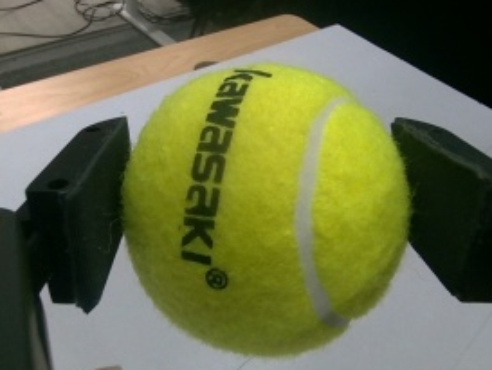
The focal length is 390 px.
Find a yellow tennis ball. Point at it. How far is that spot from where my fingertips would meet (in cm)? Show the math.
Where the fingertips would meet: at (251, 161), depth ~ 10.8 cm
Yellow tennis ball: at (267, 208), depth ~ 7.6 cm
Ahead = object depth - fingertip depth = 7.6 - 10.8 = -3.2 cm
Right of the fingertips ~ 0.2 cm
Down from the fingertips ~ 1.0 cm
Distance = sqrt(ahead**2 + right**2 + down**2) = sqrt((-3.2)**2 + 0.2**2 + 1.0**2) = 3.4 cm
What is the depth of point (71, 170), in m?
0.08
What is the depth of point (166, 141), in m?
0.08
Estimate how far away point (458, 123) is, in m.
0.49
